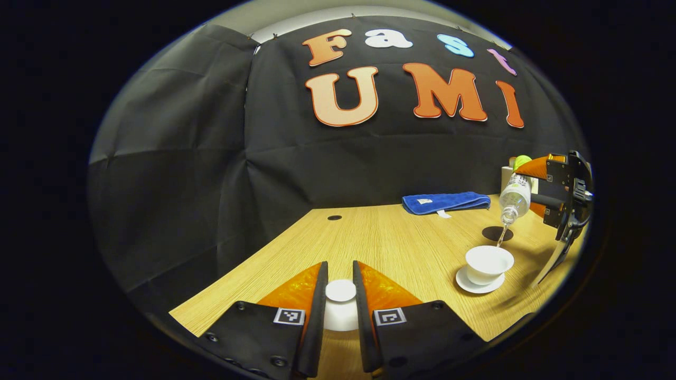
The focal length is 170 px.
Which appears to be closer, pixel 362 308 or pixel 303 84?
pixel 362 308

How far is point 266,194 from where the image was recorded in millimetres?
734

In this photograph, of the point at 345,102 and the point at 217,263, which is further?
the point at 345,102

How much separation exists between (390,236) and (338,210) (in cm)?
34.9

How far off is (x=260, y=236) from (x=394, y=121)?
0.825 metres

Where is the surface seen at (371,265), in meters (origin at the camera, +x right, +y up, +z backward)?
(0.064, -0.162, -0.299)

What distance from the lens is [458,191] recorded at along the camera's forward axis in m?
0.598

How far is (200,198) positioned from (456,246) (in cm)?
73.2

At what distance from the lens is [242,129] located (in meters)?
0.616

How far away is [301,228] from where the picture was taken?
0.556m

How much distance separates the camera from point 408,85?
20.27 inches

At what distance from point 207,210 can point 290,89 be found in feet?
2.113

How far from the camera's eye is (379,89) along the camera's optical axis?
55.5 centimetres

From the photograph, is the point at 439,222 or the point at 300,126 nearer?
the point at 439,222

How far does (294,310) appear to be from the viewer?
66mm

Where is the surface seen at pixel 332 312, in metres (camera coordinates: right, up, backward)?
(-0.004, -0.085, -0.081)

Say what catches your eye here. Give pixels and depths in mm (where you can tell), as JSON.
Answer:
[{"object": "round white ceramic teacup lid", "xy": [340, 290], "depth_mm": 99}, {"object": "pale wooden table", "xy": [390, 242], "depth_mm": 393}, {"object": "clear plastic water bottle", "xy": [515, 196]}]

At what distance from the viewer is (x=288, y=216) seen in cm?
77.9
